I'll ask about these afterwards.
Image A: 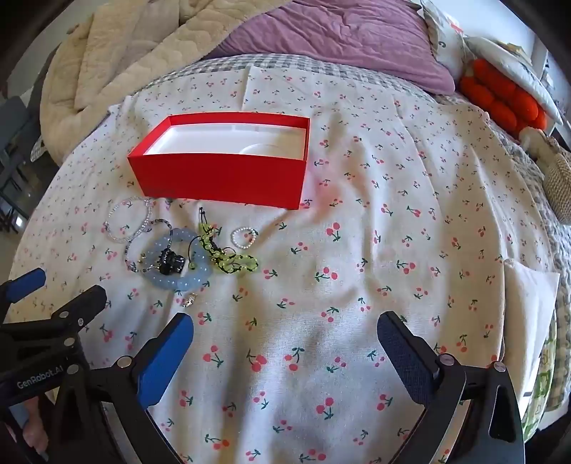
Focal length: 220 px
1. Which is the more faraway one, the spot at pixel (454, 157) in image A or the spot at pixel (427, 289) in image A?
the spot at pixel (454, 157) in image A
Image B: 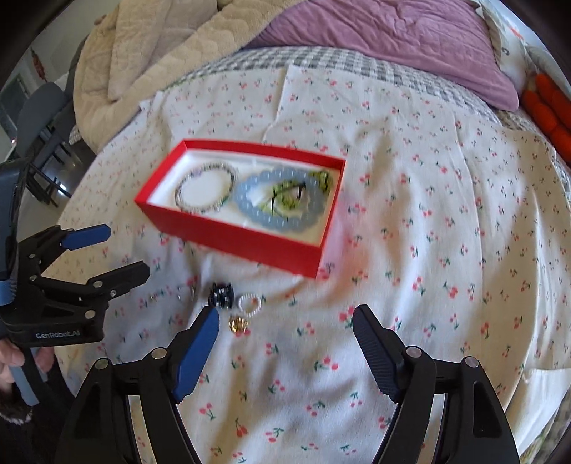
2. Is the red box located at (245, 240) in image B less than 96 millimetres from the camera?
no
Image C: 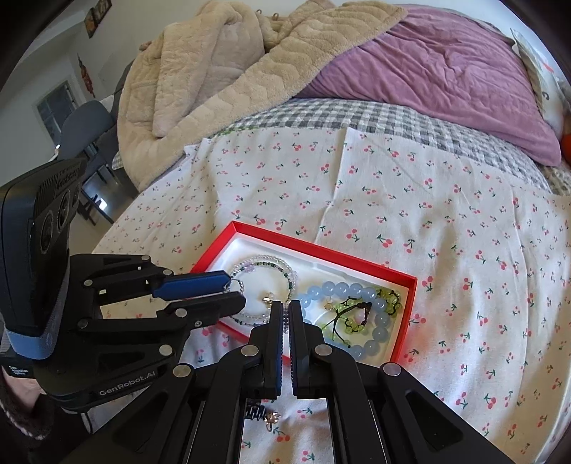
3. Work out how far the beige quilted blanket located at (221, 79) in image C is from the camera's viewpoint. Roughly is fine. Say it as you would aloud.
five hundred fifty-two millimetres
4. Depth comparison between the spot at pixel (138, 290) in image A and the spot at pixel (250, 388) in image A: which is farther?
the spot at pixel (138, 290) in image A
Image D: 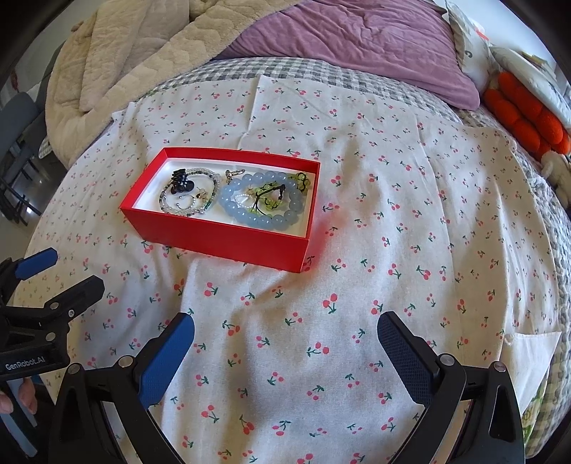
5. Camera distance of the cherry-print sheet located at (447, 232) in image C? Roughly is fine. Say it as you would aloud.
two hundred two millimetres
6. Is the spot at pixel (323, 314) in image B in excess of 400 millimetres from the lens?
no
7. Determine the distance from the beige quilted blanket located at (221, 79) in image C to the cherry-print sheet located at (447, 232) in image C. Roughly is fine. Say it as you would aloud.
seven hundred seventy-three millimetres
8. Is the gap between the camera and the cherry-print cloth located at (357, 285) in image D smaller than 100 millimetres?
no
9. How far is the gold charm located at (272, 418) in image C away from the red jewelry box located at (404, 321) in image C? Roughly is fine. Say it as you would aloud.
one hundred thirty-four millimetres
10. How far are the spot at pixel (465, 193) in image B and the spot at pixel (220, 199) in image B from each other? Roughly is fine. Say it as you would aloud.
two hundred seventy-seven millimetres
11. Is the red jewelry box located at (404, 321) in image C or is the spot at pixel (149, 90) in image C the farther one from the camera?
the spot at pixel (149, 90) in image C
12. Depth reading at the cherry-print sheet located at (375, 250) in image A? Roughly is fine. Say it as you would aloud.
one hundred ninety millimetres
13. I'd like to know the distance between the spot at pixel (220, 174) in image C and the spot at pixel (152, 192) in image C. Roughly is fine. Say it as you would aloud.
two hundred nineteen millimetres
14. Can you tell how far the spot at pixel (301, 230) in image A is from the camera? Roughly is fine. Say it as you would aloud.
one hundred ninety-five millimetres
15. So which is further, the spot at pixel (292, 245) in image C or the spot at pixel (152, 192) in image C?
the spot at pixel (152, 192) in image C
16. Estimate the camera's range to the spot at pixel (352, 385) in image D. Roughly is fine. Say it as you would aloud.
one hundred forty-nine millimetres
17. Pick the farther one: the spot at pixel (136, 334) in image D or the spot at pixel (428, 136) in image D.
the spot at pixel (428, 136) in image D
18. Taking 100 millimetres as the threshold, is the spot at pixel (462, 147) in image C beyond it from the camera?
yes
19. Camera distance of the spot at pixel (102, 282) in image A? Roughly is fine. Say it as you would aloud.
one hundred sixty millimetres
